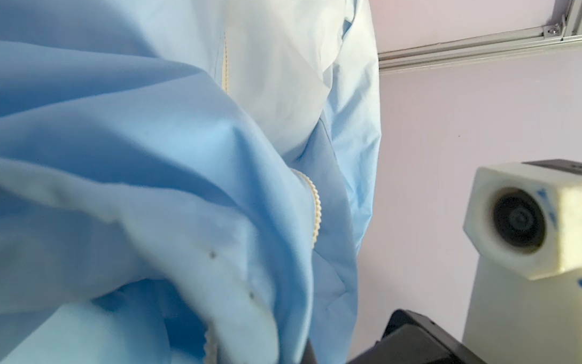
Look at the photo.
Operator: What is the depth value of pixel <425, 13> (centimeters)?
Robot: 72.5 centimeters.
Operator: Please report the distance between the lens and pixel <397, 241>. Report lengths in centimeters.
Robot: It's about 75.6 centimeters away.
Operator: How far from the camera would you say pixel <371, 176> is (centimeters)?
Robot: The camera is 48.4 centimeters from pixel <371, 176>.
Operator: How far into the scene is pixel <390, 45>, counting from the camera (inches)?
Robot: The depth is 32.3 inches.
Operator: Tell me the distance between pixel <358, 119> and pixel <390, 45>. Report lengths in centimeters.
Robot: The distance is about 51.0 centimeters.
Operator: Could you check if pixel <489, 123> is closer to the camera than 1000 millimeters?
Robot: yes
